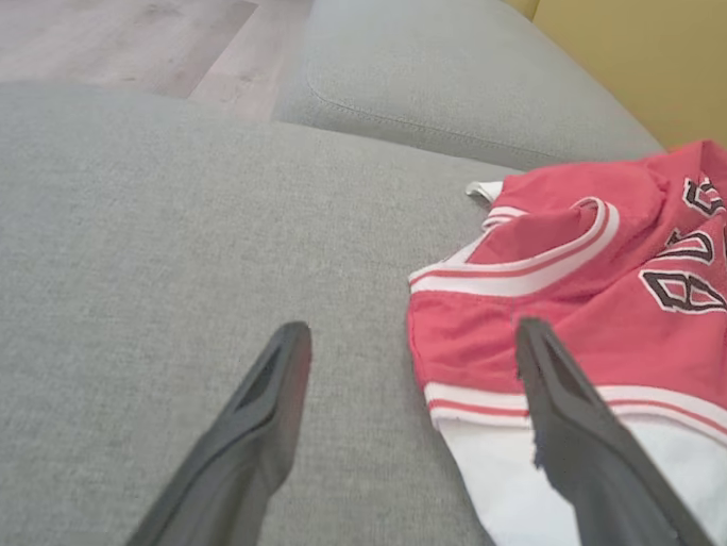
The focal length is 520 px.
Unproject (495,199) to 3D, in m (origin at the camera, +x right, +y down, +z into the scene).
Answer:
(0.090, -0.050, 0.349)

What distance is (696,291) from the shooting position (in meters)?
0.271

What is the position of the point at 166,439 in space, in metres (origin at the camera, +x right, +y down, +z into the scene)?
(-0.069, 0.058, 0.185)

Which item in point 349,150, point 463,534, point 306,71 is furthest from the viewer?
point 306,71

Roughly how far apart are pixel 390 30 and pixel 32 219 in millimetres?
659

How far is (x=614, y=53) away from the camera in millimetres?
1009

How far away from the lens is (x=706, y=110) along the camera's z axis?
2.375 feet

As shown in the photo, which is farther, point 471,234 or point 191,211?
point 471,234

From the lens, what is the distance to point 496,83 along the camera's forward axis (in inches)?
27.13

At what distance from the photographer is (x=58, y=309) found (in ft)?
0.726

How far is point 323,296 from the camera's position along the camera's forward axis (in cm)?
25.3

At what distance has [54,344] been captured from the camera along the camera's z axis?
208mm

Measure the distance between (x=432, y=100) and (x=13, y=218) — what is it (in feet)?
1.562

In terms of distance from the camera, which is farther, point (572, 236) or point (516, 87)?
point (516, 87)

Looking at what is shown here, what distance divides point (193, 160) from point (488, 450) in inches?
9.99

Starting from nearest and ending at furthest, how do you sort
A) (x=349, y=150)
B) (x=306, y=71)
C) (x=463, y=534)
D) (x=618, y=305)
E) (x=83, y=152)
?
1. (x=463, y=534)
2. (x=618, y=305)
3. (x=83, y=152)
4. (x=349, y=150)
5. (x=306, y=71)

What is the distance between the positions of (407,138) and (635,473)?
56.9 cm

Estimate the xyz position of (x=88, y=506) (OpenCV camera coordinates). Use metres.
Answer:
(-0.085, 0.073, 0.165)

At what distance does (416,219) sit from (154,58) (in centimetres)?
143.1

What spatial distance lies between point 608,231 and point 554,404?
0.223 metres

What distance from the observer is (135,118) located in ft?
1.240

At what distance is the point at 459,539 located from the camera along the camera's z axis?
176 millimetres

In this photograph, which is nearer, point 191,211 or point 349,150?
point 191,211
